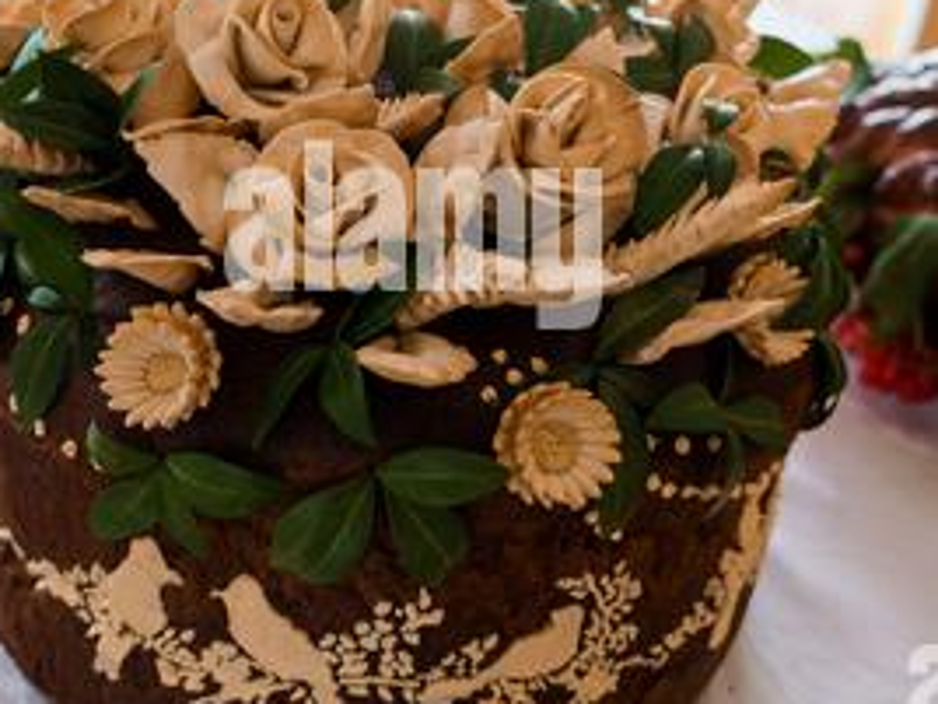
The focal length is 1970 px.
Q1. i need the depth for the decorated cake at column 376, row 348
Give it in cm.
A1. 64.1

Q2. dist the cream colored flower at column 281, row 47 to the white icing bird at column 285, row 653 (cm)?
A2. 21.1

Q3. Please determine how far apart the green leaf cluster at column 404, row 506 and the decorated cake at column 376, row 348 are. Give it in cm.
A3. 5.3

